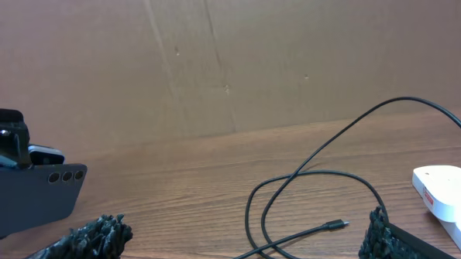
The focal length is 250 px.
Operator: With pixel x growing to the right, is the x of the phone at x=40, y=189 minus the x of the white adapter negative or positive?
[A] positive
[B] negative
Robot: [B] negative
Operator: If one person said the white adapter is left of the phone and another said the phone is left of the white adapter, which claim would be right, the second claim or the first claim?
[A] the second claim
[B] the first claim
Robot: [A] the second claim
